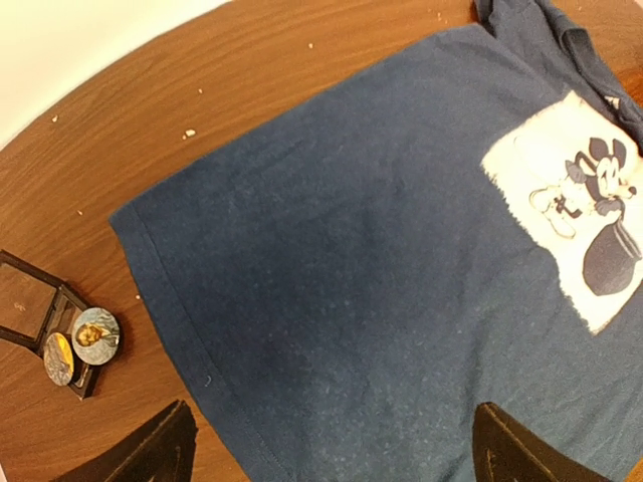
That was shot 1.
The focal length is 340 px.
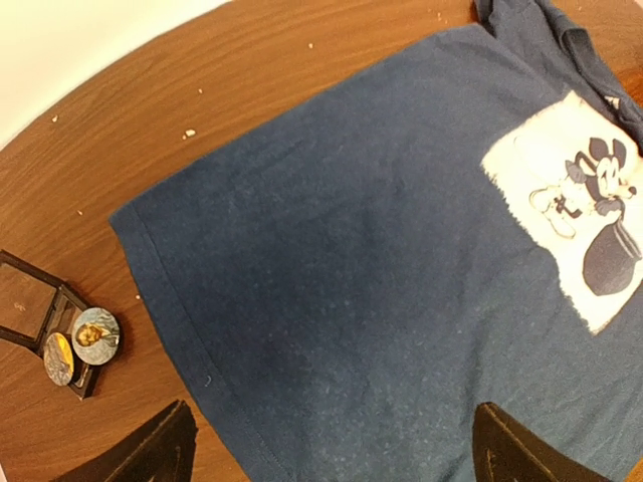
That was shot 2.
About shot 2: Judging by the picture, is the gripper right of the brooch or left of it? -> Right
